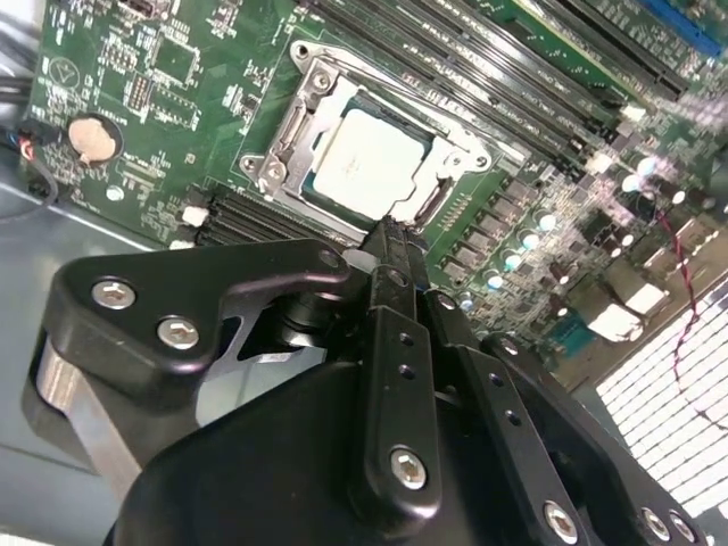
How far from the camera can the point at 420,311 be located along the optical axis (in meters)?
0.12

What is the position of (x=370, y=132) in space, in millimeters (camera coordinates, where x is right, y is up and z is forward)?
(4, 60, 196)

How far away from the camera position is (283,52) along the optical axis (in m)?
0.19

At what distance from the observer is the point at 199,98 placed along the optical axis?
0.20 meters

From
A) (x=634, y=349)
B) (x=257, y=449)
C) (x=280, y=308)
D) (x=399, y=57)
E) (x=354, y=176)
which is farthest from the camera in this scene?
(x=634, y=349)

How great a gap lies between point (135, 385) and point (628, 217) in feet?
0.78

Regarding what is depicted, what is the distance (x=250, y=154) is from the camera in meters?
0.21

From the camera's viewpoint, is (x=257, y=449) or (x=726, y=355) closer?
(x=257, y=449)

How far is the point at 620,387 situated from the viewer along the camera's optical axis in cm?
22.8

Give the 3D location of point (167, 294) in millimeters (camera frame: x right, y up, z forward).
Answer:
(-32, -4, 75)

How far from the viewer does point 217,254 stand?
0.297ft

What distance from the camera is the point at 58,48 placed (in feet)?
0.61

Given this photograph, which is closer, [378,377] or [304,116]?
[378,377]

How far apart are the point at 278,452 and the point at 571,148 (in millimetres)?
192

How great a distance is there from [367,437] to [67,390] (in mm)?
47

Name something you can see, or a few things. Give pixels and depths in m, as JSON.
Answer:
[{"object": "cpu cover", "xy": [299, 124], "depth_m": 0.197}]

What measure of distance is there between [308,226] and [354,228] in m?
0.02

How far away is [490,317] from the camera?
0.26 metres
